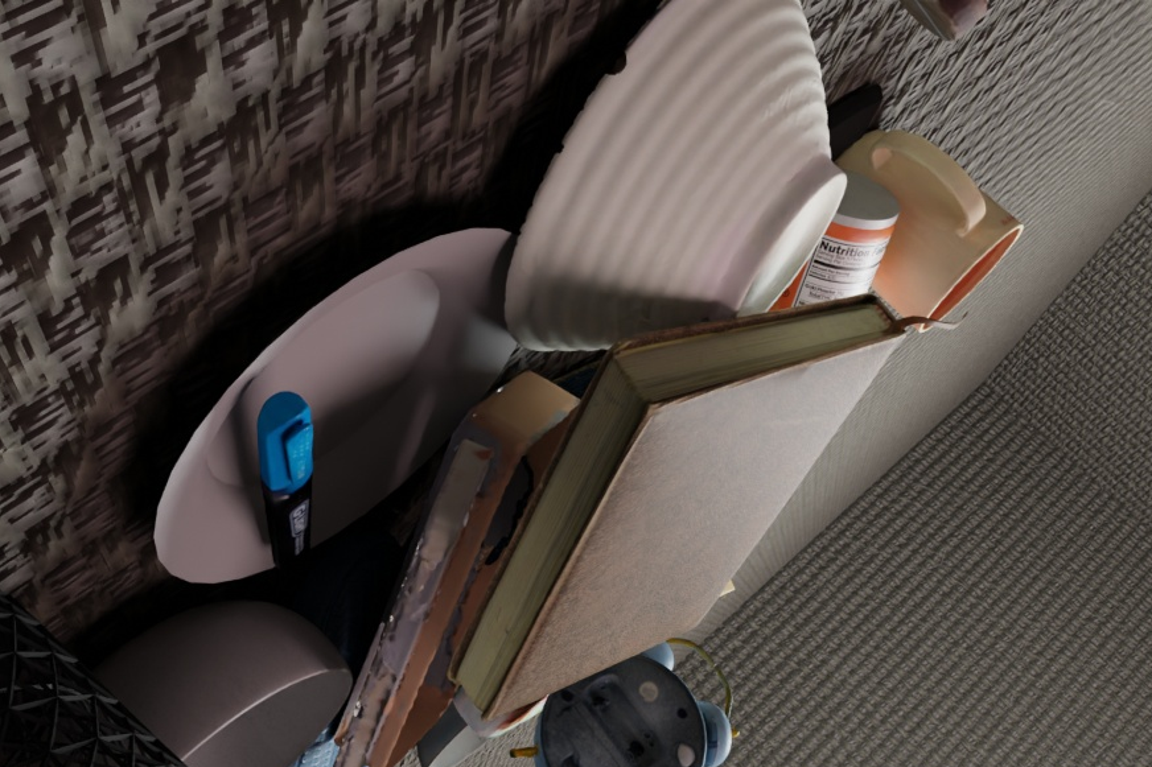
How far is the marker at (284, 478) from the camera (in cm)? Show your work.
Edge pixels: (284, 390), (284, 566)
Physical size across the line of sight: about 6.2 cm
Size in the image = 566 - 390 = 176 px
Focal length: about 1210 px
Depth = focal length * physical size / size in the image = 1210 * 6.2 / 176 = 42.6 cm
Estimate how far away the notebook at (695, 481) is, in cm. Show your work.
Edge pixels: (823, 304), (485, 720)
Physical size across the line of sight: about 23.3 cm
Size in the image = sqrt((823 - 485)^2 + (720 - 304)^2) = 536 px
Depth = focal length * physical size / size in the image = 1210 * 23.3 / 536 = 52.6 cm
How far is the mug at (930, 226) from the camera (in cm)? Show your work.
Edge pixels: (841, 155), (978, 285)
Physical size across the line of sight: about 11.0 cm
Size in the image = sqrt((978 - 841)^2 + (285 - 155)^2) = 189 px
Depth = focal length * physical size / size in the image = 1210 * 11.0 / 189 = 70.4 cm
